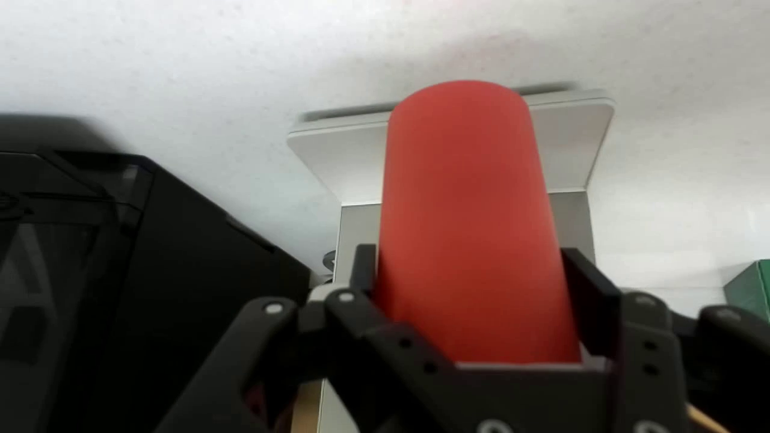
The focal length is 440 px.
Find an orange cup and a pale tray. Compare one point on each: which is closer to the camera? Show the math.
Orange cup: pixel (462, 198), depth ~ 15.1 cm
Pale tray: pixel (572, 144), depth ~ 25.3 cm
Depths: 15.1 < 25.3
Answer: orange cup
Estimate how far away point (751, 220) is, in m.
0.385
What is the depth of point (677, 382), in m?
0.084
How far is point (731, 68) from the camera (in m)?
0.222
